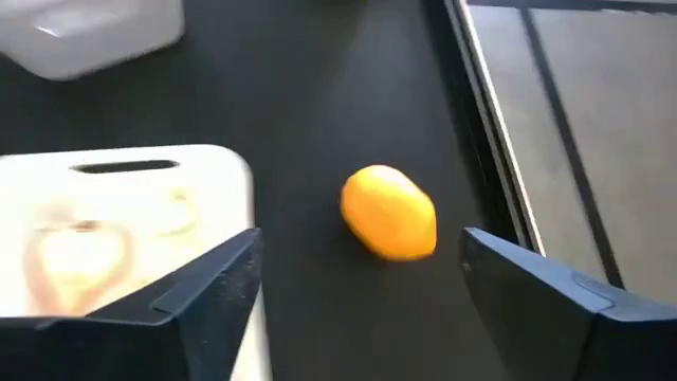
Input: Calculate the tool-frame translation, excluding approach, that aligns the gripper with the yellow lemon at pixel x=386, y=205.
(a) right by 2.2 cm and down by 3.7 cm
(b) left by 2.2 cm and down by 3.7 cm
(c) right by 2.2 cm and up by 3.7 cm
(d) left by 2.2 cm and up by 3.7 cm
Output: a
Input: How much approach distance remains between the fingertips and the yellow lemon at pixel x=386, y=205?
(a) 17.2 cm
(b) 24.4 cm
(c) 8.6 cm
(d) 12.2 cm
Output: d
